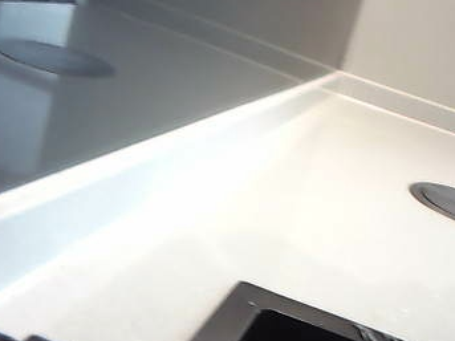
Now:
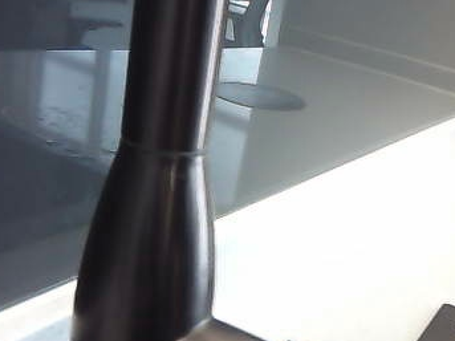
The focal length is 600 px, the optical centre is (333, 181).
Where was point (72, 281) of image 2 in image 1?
out of view
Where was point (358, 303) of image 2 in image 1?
[151, 283]
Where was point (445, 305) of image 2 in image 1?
[240, 283]
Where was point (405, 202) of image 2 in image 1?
[213, 179]
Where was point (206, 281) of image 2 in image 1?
out of view
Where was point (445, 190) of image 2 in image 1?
[255, 167]
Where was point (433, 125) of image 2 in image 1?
[246, 102]
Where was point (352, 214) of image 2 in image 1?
[153, 191]
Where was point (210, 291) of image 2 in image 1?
out of view
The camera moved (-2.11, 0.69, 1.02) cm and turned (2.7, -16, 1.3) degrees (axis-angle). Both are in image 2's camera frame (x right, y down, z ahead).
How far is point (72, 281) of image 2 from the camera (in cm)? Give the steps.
In image 1: out of view, so can't triangulate
Estimated depth ≈ 25.7 cm
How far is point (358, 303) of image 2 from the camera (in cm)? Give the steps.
In image 1: (151, 283)
Lens distortion: small
With the camera's turn undone = (151, 283) rotated by (-2.7, 16, -1.3) degrees = (326, 310)
Parallax in x = 326 − 358 = -32 px
Pixels from centre = 326 − 333 = -7 px
Depth = (focal length × move right − pixels from centre × move ahead) ÷ parallax = (600 × (-2.11) − (-7) × 1.02) ÷ (-32) = (-1266 − (-7.14)) ÷ (-32) = -1258.86 ÷ (-32) = 39.3 cm
